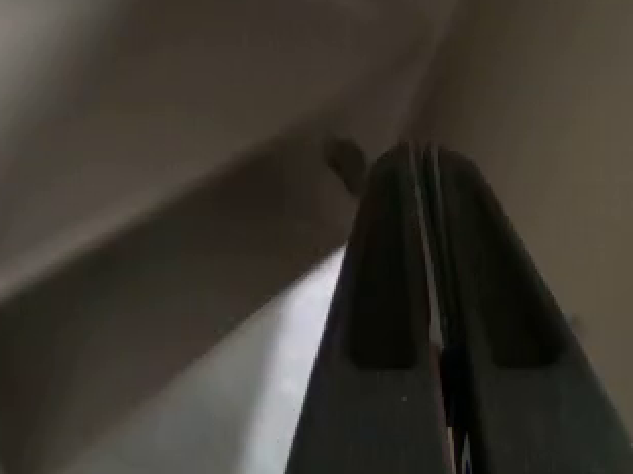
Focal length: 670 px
Camera distance of the point at (300, 192)?
A: 0.942 meters B: 0.655 meters
-> B
Does the point at (259, 420) sit beyond the 0.4 meters mark from the camera?
A: No B: Yes
-> B
What depth would a depth sensor at the camera report for the point at (245, 454)?
A: 0.336 meters B: 0.712 meters C: 3.210 meters D: 1.512 meters
-> B
How distant is the point at (259, 440) from the point at (259, 420)?
A: 0.037 meters B: 0.021 meters
-> B
What's the distance to the point at (237, 444) from the camera position?
A: 0.713 meters B: 0.294 meters C: 0.189 meters D: 0.458 meters
-> A
